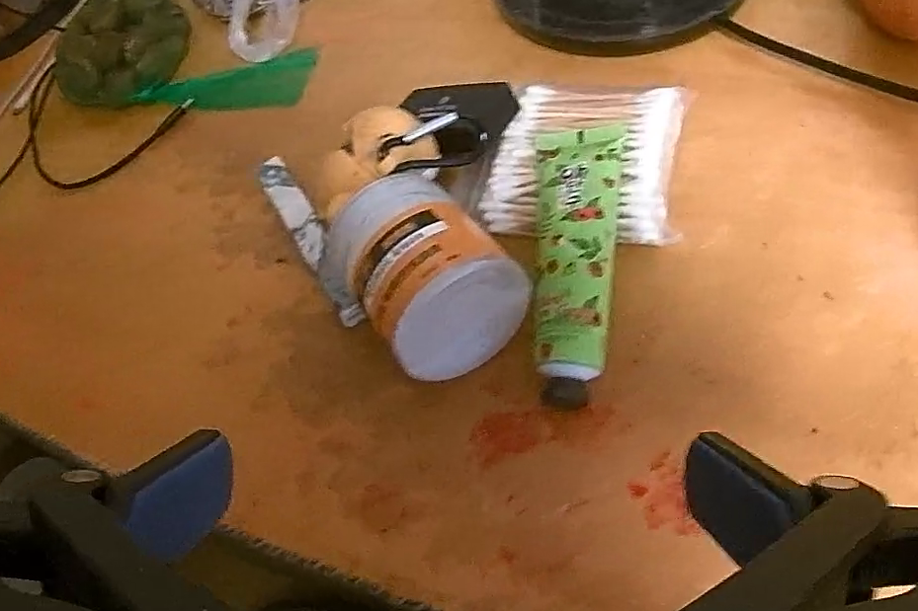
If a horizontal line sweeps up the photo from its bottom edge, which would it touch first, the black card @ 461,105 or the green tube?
the green tube
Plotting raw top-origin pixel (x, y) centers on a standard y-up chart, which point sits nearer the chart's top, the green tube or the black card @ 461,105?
the green tube
